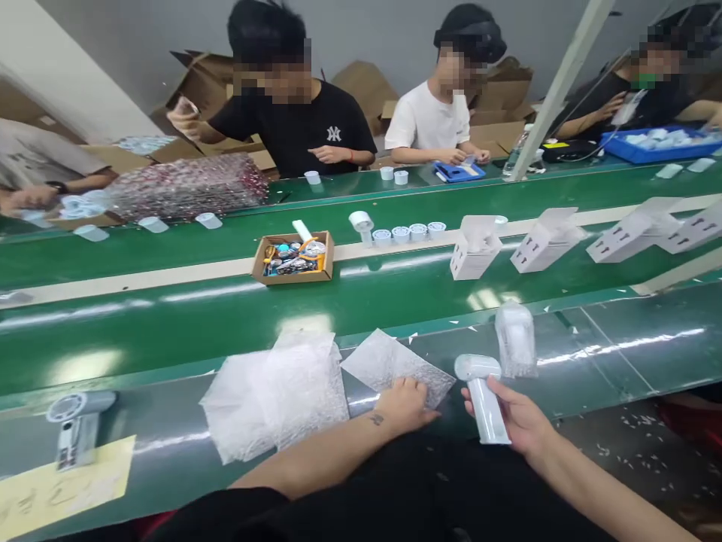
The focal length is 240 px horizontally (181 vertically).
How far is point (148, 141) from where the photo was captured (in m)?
2.104

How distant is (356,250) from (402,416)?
0.568 metres

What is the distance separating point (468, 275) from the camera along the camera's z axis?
1.957 ft

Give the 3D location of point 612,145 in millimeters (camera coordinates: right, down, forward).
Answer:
(1129, -754, 888)

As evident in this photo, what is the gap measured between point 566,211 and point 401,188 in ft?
2.245

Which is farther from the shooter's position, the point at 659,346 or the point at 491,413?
the point at 659,346

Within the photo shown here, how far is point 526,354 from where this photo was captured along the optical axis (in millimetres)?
440

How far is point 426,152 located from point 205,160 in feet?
2.910

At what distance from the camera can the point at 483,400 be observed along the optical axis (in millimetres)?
337

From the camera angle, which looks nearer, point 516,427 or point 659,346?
point 516,427

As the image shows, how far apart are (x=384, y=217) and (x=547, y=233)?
0.864 metres

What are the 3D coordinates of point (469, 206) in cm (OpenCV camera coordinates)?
(55.9, -44.1, 114.1)

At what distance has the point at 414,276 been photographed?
0.712 metres

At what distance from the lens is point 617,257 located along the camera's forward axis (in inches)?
22.37

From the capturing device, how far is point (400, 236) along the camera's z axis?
0.749m

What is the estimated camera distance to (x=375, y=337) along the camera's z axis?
536 mm

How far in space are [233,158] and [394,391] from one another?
120.1cm

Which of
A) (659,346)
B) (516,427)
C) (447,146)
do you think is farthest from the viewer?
(447,146)

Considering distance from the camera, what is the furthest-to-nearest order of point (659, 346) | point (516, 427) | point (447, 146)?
1. point (447, 146)
2. point (659, 346)
3. point (516, 427)

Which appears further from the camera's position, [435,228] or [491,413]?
[435,228]

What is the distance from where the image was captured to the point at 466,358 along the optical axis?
0.390 m

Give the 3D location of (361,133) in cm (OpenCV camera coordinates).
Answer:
(0.9, -83.7, 111.1)

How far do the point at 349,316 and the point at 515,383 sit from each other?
0.484 metres
